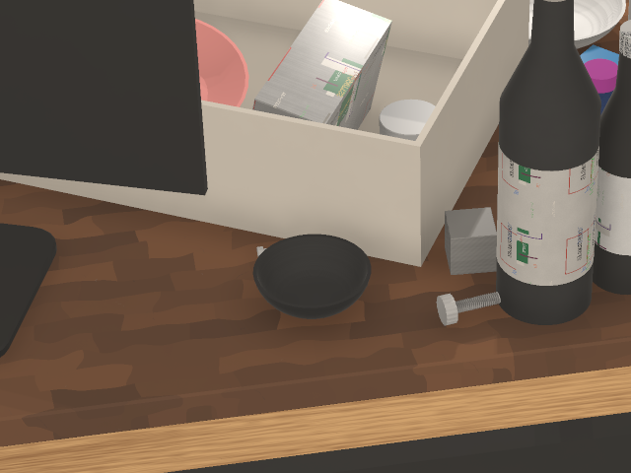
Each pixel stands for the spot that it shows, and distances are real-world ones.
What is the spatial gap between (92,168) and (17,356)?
16.7cm

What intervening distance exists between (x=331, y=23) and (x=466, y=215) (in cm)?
22.0

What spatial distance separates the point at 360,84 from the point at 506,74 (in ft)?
0.483

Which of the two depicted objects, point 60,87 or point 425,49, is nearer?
point 60,87

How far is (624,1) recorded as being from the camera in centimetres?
216.9

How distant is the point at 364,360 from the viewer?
1.835 metres

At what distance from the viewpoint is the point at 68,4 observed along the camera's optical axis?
1710mm

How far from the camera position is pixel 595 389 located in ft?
9.443

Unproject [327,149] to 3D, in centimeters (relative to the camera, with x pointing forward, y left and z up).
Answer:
(188.5, -1.0, 6.9)

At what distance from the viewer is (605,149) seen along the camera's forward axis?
1.813 m

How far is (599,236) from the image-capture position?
1.866 metres

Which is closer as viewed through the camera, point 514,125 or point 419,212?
point 514,125

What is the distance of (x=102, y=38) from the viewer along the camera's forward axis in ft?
5.651

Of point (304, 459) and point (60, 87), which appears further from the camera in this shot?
point (60, 87)

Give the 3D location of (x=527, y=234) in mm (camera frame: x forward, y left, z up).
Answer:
(1810, -162, 2)

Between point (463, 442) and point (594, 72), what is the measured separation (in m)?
0.482

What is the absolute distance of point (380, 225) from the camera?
1.913m

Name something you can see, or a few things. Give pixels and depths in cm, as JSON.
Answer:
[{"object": "bowl", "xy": [312, 275], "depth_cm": 191.2}, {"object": "cube", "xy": [470, 240], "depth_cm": 189.3}]
